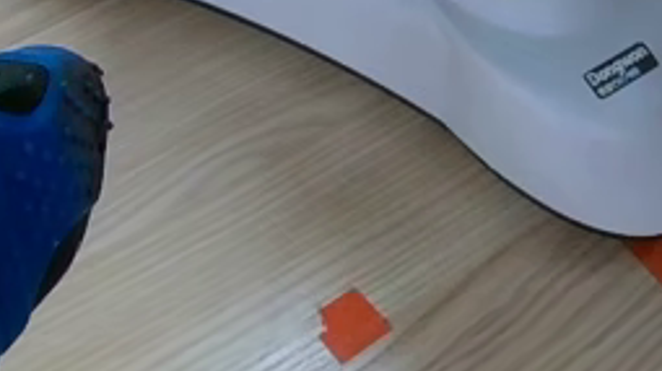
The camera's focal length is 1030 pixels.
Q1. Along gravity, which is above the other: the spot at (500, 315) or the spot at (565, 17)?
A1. the spot at (565, 17)

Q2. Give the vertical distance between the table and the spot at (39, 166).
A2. roughly 21.5 cm

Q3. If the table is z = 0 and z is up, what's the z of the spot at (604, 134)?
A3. roughly 4.9 cm

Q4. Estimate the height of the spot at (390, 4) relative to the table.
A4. roughly 5.7 cm

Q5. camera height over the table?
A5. roughly 30.0 cm

